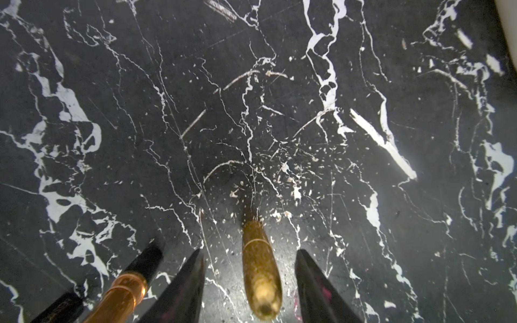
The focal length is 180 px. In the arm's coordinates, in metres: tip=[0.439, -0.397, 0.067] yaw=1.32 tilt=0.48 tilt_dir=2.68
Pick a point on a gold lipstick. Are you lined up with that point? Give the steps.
Gold lipstick: pixel (261, 267)
Where the gripper would land: (252, 259)
Gap right in the image ~ 0.003 m
Gap up in the image ~ 0.001 m
Image right, in the arm's axes = (cos(yaw), sin(yaw)) = (cos(1.32), sin(1.32)) = (0.248, 0.969)
Image up, in the arm's axes = (-sin(yaw), cos(yaw)) = (-0.969, 0.248)
Move = gap right * image right + gap up * image up = 0.003 * (0.248, 0.969) + 0.001 * (-0.969, 0.248) = (0.000, 0.003) m
Target = tip + move = (0.439, -0.397) + (0.000, 0.003) = (0.439, -0.394) m
Distance to move = sqrt(0.000**2 + 0.003**2) = 0.003 m
Lined up (within 0.02 m)? 0.003 < 0.02, so yes
